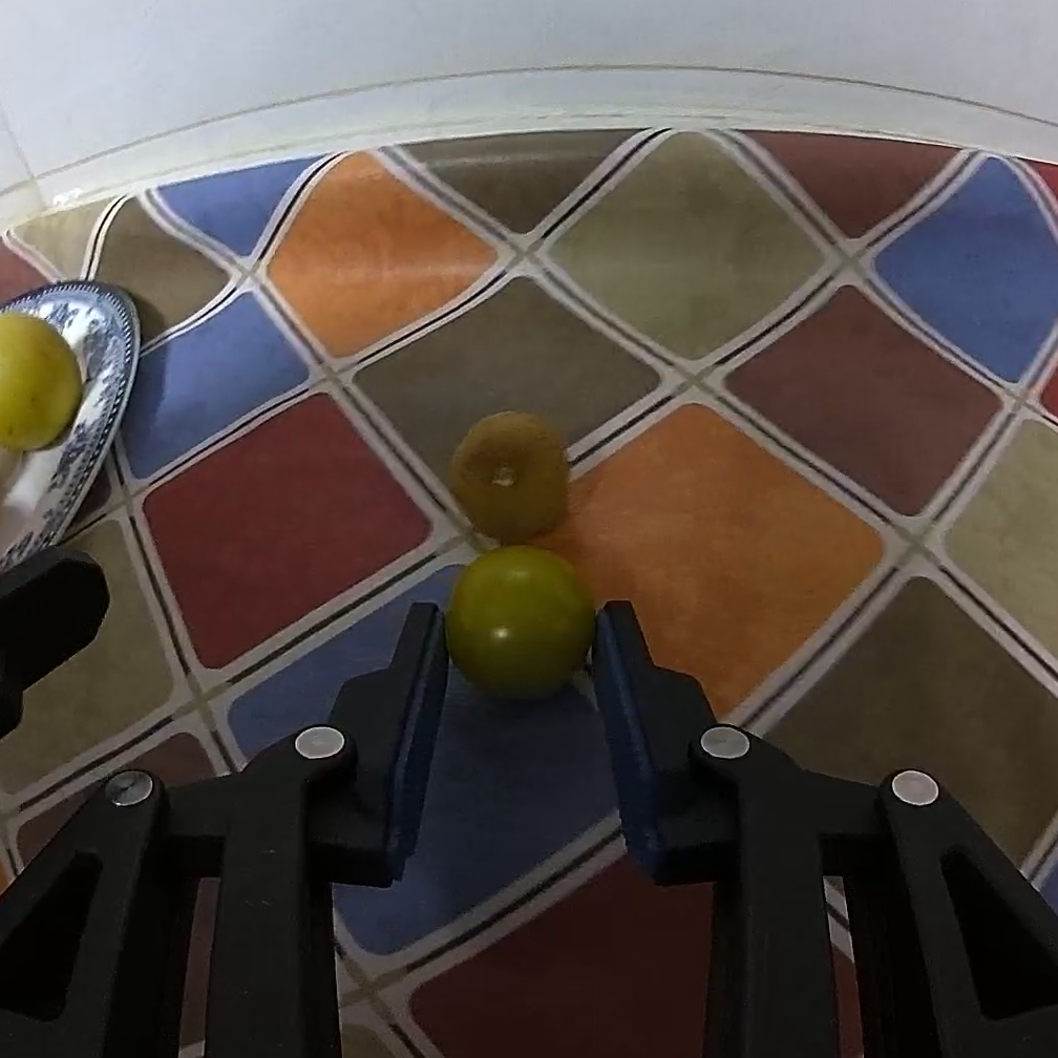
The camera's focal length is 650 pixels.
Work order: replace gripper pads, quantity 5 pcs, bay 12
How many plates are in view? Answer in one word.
One
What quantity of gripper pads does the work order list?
5 pcs
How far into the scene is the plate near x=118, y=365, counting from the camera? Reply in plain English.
Close to 199 millimeters.
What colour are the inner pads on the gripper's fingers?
The inner pads are blue.
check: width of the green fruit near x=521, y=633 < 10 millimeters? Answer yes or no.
No
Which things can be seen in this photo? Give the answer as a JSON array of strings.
["gripper", "round yellow-green fruit", "brown fruit", "patterned plate", "multicoloured checked surface", "white wall"]
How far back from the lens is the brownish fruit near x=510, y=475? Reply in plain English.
About 137 millimeters.
